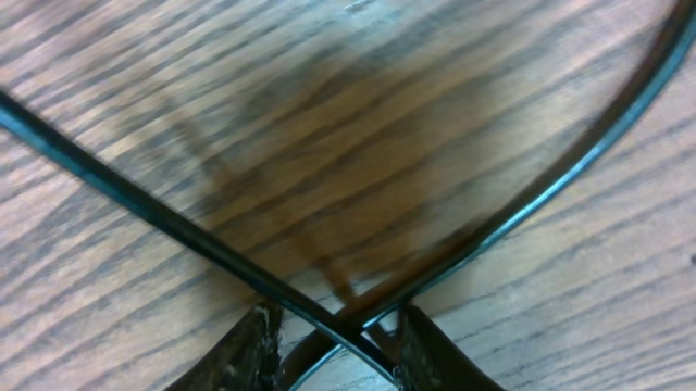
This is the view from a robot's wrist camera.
The point at 370,66 appears at a camera distance of eight centimetres.
The depth at the point at 96,362 is ten centimetres.
The point at 96,362 and the point at 315,291 sit about seven centimetres from each other.
The camera sees the point at 694,200 at a depth of nine centimetres.
